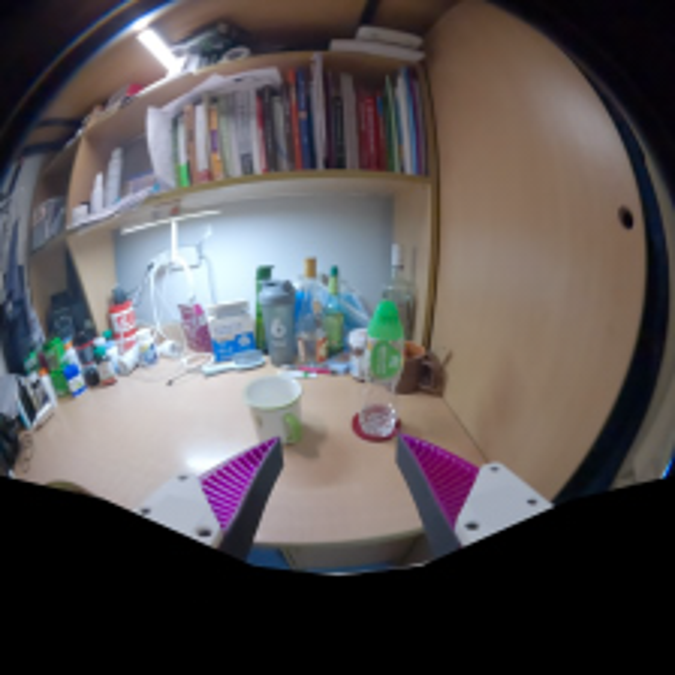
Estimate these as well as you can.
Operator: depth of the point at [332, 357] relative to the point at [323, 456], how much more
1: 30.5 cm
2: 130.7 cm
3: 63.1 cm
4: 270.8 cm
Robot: 1
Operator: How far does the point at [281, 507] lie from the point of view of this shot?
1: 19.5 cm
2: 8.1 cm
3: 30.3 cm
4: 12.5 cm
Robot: 3
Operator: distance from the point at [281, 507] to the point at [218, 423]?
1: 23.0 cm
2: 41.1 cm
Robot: 1
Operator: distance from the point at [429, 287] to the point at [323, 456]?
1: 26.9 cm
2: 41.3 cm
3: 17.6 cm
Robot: 2
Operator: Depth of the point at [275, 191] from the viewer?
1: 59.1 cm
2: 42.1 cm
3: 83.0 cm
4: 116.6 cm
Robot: 1
